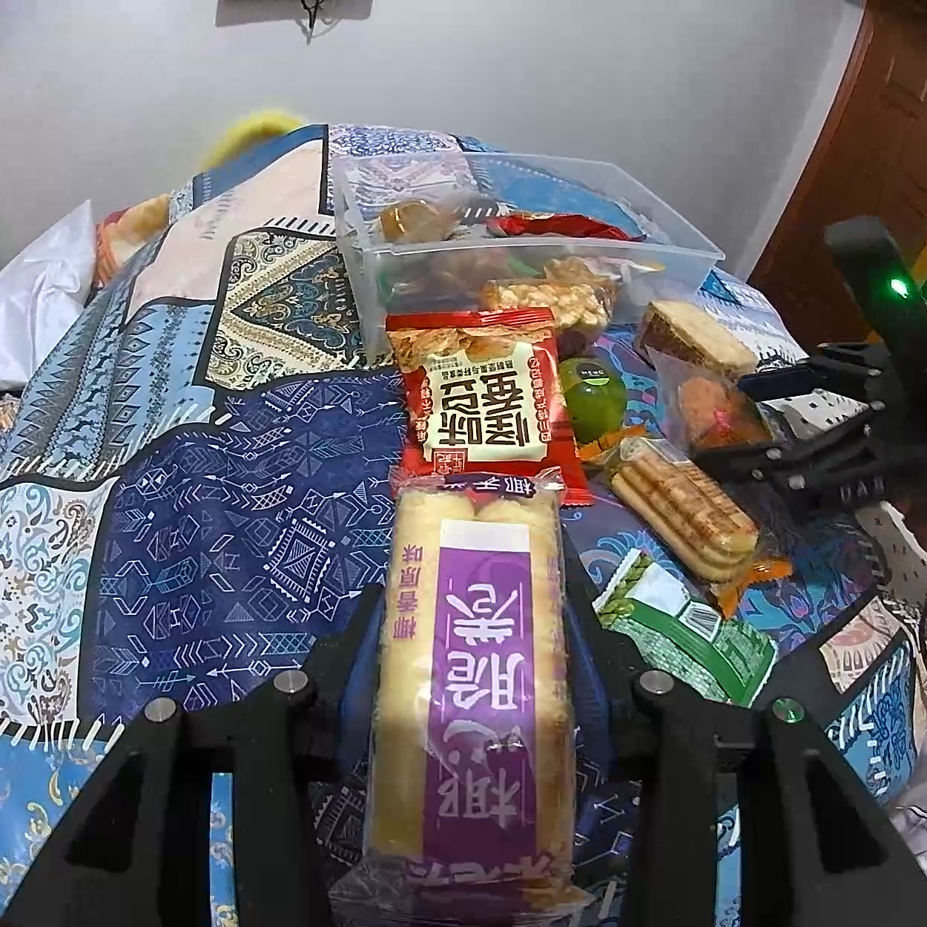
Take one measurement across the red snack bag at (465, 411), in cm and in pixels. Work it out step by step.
True span ≈ 6.8 cm
Edge pixels: (410, 418), (565, 401)
Span in pixels = √((565 - 410)² + (418 - 401)²) = 156 px
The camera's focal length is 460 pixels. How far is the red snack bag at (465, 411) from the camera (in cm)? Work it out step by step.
Distance from the camera = focal length · true span / span in pixels = 460 · 6.8 / 156 = 20.1 cm
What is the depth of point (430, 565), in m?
0.102
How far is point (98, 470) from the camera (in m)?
0.196
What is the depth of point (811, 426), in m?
0.260
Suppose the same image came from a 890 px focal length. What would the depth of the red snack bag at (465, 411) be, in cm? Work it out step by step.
Distance from the camera = focal length · true span / span in pixels = 890 · 6.8 / 156 = 38.8 cm
